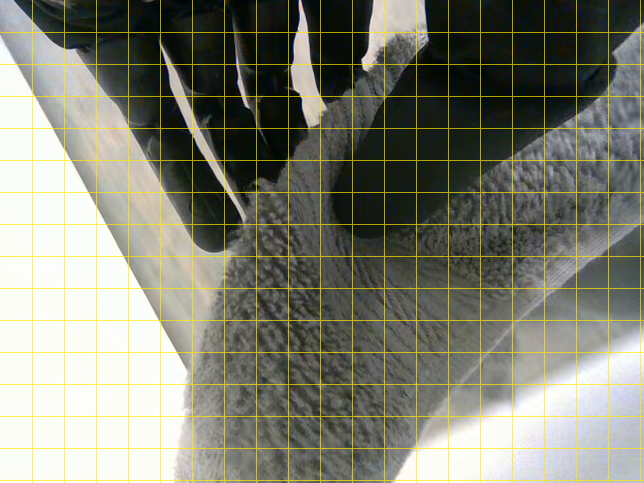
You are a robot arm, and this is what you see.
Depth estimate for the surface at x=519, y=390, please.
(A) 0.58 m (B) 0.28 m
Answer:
A
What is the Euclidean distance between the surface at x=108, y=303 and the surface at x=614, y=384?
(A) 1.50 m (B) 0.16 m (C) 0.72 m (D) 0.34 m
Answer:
C
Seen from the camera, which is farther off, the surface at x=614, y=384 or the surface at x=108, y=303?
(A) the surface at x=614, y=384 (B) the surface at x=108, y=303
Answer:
B
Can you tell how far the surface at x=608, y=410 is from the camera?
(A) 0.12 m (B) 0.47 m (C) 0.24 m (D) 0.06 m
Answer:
B
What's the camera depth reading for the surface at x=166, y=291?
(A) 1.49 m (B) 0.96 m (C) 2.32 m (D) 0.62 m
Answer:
D
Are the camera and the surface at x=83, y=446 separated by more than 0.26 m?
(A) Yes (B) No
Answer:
A
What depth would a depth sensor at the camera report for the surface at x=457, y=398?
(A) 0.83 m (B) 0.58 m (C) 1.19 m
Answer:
B
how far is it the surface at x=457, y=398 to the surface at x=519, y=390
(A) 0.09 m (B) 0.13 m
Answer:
A
